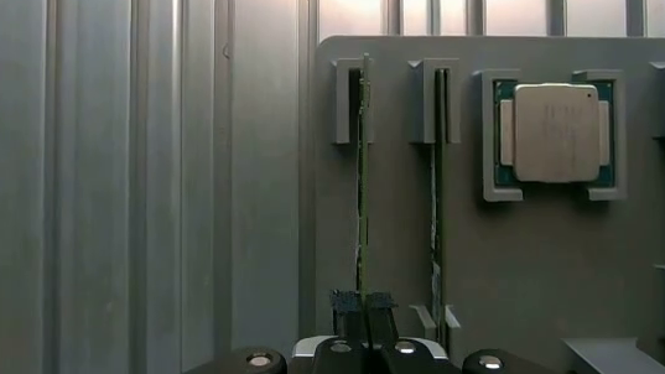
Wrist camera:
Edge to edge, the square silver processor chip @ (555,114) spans 0.038 metres.
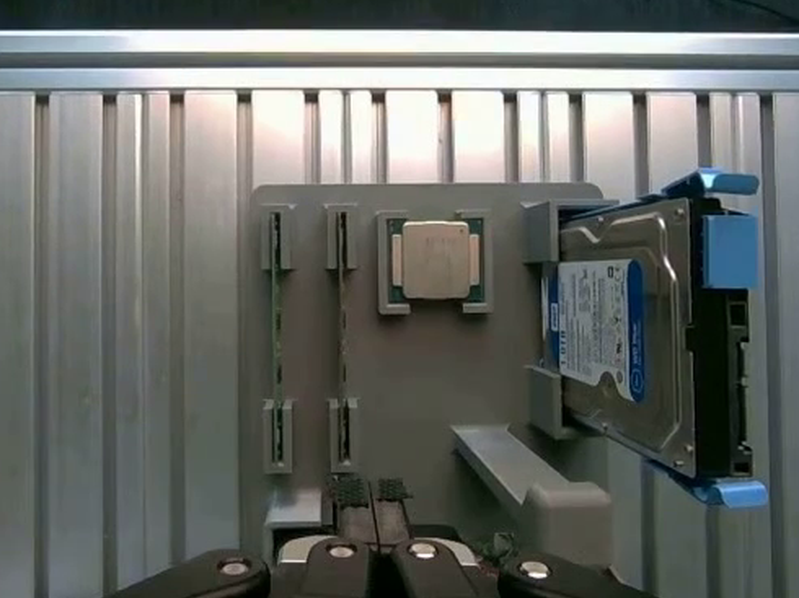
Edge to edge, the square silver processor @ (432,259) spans 0.044 metres.
